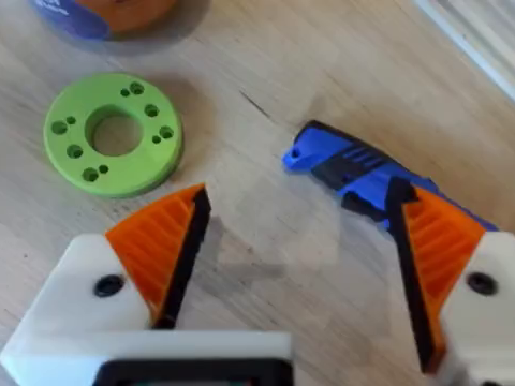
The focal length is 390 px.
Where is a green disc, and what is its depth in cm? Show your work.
Position in the image: (105, 95)
Edge pixels: (52, 160), (174, 109)
Apparent size = √((174 − 52)² + (160 − 109)²) = 132 px
Physical size ≈ 8.9 cm
Depth = focal length × physical size ÷ apparent size = 390 × 8.9 ÷ 132 = 26.3 cm
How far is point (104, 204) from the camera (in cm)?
28.2
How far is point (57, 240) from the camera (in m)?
0.269
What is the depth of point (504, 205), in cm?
36.0
